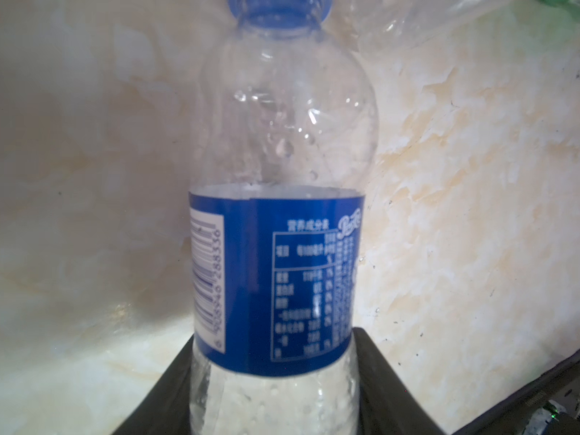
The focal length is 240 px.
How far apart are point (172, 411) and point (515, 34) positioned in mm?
255

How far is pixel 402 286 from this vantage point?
171mm

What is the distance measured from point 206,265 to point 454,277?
0.645 feet

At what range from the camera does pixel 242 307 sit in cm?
6.0

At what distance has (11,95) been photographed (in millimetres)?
72

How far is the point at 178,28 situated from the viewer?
0.283 feet

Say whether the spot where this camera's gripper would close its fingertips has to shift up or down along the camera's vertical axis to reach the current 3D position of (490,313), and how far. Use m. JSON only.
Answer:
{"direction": "down", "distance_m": 0.031}

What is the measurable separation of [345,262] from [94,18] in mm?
111

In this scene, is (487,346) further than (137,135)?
Yes

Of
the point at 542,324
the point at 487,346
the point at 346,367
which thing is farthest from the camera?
the point at 542,324

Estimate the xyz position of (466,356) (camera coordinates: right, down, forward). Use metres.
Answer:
(0.152, 0.112, 0.226)

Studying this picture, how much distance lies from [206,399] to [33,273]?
81 mm

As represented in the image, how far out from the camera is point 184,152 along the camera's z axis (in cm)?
9.7

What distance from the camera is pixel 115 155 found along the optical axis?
0.087 metres

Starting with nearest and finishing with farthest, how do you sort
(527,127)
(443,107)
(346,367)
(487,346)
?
(346,367) → (443,107) → (527,127) → (487,346)

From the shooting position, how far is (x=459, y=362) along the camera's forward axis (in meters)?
0.223

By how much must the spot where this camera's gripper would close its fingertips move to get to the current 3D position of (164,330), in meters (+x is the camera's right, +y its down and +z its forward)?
(-0.051, 0.002, 0.015)

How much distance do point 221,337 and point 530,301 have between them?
0.314 meters

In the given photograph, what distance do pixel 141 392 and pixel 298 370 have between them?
0.097 meters

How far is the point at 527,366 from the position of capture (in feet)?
0.926

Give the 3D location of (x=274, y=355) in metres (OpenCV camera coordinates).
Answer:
(-0.004, 0.032, 0.061)

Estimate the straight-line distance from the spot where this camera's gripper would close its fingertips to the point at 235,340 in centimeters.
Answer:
4.0

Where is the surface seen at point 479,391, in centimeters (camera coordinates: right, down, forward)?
(17.8, 15.5, 25.0)

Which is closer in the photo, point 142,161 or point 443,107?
point 142,161

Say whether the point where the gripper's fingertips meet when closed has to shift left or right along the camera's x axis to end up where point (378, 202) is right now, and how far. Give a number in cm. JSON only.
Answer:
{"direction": "right", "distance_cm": 5.9}

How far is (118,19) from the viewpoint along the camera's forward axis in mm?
79

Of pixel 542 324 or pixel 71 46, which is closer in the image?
pixel 71 46
